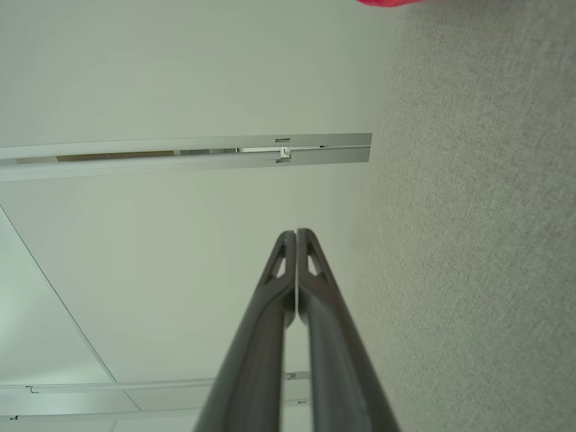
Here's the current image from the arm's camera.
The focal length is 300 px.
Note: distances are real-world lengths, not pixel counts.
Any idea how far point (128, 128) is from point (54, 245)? about 47.0 centimetres
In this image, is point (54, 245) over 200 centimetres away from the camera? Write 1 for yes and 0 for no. 0
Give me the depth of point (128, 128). about 69.4 centimetres
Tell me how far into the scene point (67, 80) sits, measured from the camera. about 63.1 centimetres
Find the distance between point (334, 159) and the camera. about 75.5 centimetres
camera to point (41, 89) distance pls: about 63.8 centimetres
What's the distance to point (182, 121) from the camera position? about 69.0 centimetres
